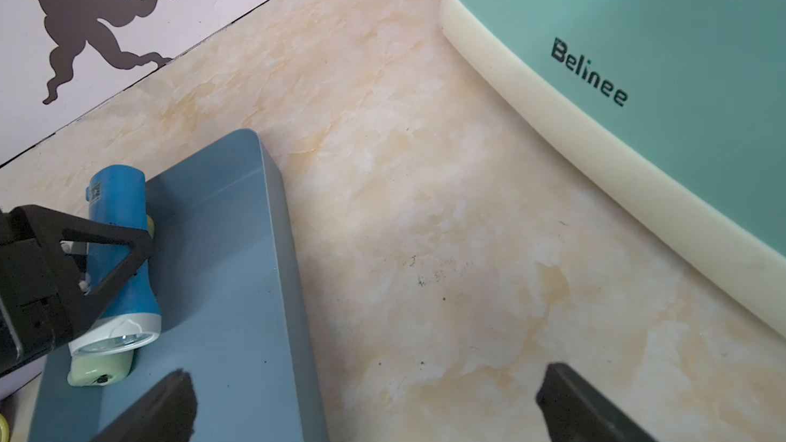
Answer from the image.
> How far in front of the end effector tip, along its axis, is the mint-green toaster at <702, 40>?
2.6 in
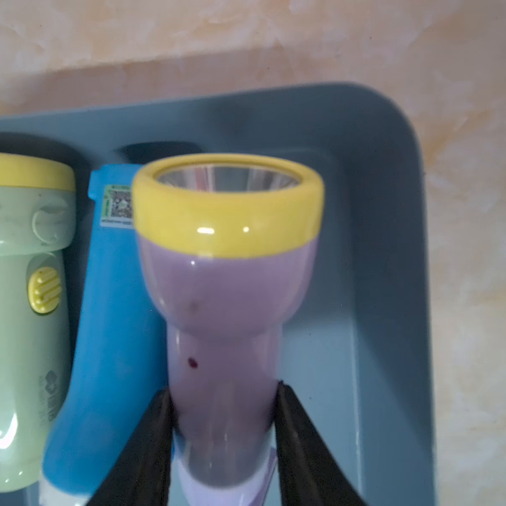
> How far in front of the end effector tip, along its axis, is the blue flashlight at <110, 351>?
0.3 in
